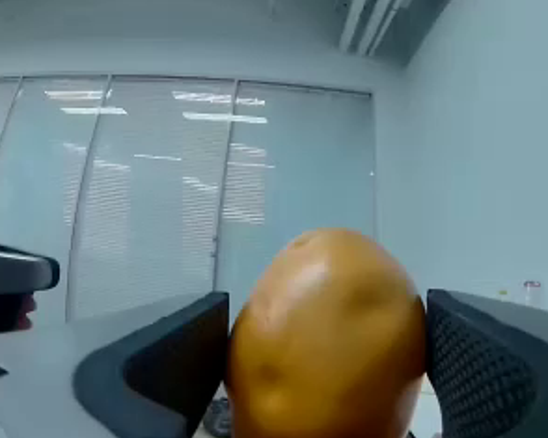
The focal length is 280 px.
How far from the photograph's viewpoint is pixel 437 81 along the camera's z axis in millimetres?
1516

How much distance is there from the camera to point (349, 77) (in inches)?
82.51

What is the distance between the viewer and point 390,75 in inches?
81.75

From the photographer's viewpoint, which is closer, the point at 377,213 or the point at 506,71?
the point at 506,71

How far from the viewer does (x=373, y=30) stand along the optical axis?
1774 mm

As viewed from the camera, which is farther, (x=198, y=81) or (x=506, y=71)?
(x=198, y=81)

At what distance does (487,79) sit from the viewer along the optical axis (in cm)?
100.7

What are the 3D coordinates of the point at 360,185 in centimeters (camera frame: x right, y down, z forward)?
(64.7, -24.1, 204.0)

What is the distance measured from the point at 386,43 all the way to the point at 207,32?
5.437 feet

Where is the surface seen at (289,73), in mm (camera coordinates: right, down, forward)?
(100, -1190, 2122)

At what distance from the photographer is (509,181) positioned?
3.074 ft

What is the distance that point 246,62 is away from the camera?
84.48 inches

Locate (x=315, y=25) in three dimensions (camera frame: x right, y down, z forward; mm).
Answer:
(326, -1741, 2141)

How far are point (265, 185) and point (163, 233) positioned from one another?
0.826m

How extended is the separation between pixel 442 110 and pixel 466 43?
1.491 feet

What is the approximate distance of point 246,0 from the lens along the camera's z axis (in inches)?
85.98

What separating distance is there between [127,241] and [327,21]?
2.504m

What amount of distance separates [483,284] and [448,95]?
3.684 feet

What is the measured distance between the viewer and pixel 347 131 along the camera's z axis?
2073 millimetres

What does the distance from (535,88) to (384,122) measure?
53.98 inches

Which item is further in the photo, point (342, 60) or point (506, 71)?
point (342, 60)
